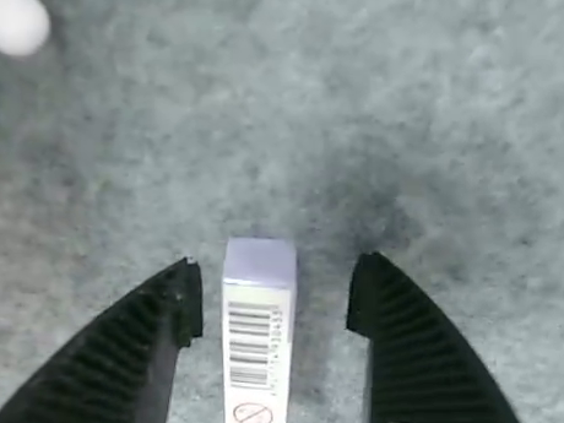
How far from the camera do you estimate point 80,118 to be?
112 mm

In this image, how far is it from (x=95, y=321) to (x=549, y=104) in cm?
9.5

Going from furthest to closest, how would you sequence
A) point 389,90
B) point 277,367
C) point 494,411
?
point 277,367
point 389,90
point 494,411

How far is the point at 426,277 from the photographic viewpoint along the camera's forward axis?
13.0 cm

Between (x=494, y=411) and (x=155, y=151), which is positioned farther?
(x=155, y=151)

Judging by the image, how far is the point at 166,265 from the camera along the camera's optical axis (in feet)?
0.432

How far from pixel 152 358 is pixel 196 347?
0.048 m

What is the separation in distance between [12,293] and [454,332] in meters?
0.106

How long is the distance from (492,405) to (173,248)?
0.074 meters

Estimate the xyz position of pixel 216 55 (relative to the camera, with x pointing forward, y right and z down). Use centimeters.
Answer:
(10.4, -1.2, -2.9)

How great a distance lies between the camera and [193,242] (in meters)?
0.128

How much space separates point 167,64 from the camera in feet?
0.344

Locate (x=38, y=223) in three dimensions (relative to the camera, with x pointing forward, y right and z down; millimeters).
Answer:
(127, -57, 3)

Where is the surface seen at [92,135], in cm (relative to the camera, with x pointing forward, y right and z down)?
(11.4, -3.9, -1.6)

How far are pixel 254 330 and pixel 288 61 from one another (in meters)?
0.058

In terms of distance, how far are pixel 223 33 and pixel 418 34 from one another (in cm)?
3.5

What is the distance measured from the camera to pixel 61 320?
0.143 m

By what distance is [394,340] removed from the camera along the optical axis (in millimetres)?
102

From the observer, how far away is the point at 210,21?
100 mm

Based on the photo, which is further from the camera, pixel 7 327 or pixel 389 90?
pixel 7 327

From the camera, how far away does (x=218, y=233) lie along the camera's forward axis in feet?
0.413

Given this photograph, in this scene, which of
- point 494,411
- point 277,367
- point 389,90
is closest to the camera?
point 494,411
